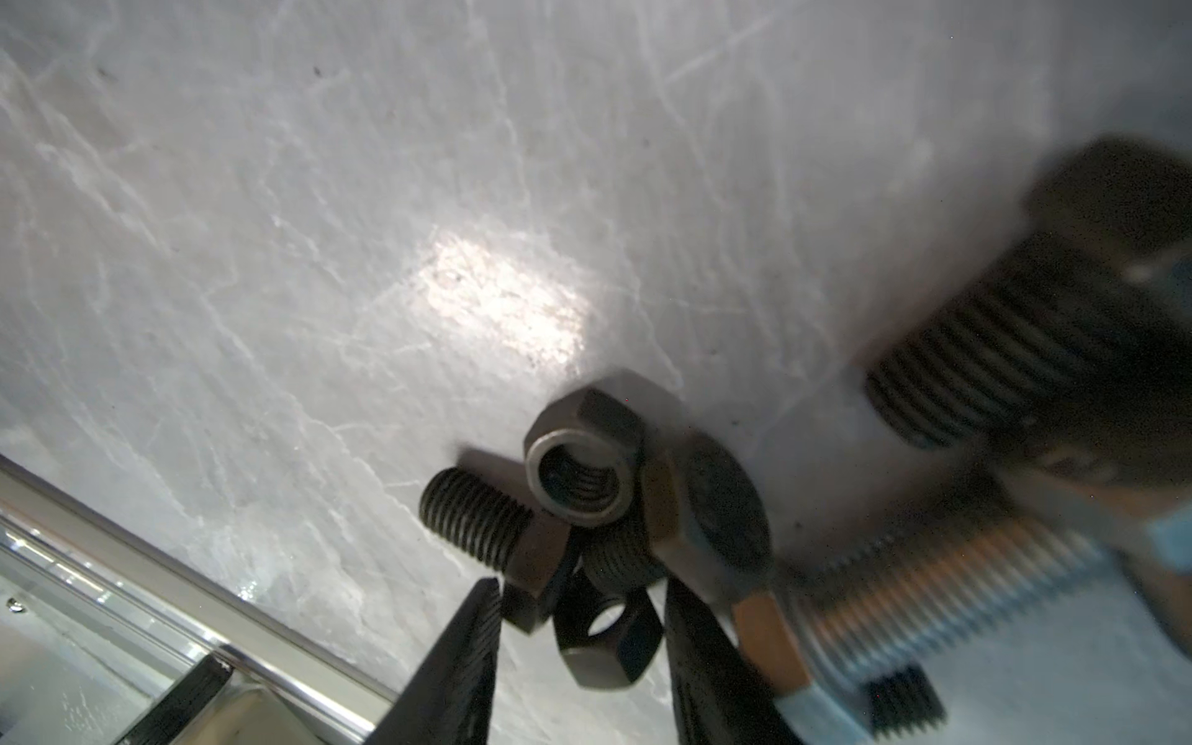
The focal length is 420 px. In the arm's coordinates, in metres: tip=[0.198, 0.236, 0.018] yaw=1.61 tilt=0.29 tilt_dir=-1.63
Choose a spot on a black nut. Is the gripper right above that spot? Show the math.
Black nut: pixel (606, 645)
Spot straight below the gripper: (578, 601)
Offset right in the picture ≈ 0.009 m
Offset up in the picture ≈ 0.008 m (as if seen from straight overhead; perspective puts the point's pixel below the landing spot)
Picture right, in the arm's axes = (cos(yaw), sin(yaw)) = (cos(1.61), sin(1.61)) = (-0.039, 0.999)
Picture up, in the arm's axes = (-sin(yaw), cos(yaw)) = (-0.999, -0.039)
Move = offset right × picture right + offset up × picture up = 0.009 × (-0.039, 0.999) + 0.008 × (-0.999, -0.039) = (-0.008, 0.009) m
Target = tip + move = (0.198, 0.236) + (-0.008, 0.009) = (0.190, 0.245) m
Length of the move = √((-0.008)² + 0.009²) = 0.012 m
Lined up (within 0.02 m)? 0.012 < 0.02, so yes
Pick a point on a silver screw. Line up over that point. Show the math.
Silver screw: pixel (936, 593)
Spot straight below the gripper: (578, 601)
Offset right in the picture ≈ 0.058 m
Offset up in the picture ≈ 0.030 m
Picture right, in the arm's axes = (cos(yaw), sin(yaw)) = (cos(1.61), sin(1.61)) = (-0.039, 0.999)
Picture up, in the arm's axes = (-sin(yaw), cos(yaw)) = (-0.999, -0.039)
Move = offset right × picture right + offset up × picture up = 0.058 × (-0.039, 0.999) + 0.030 × (-0.999, -0.039) = (-0.032, 0.057) m
Target = tip + move = (0.198, 0.236) + (-0.032, 0.057) = (0.166, 0.293) m
Length of the move = √((-0.032)² + 0.057²) = 0.065 m
Lined up before the move (within 0.02 m)? 0.065 ≥ 0.02, so no
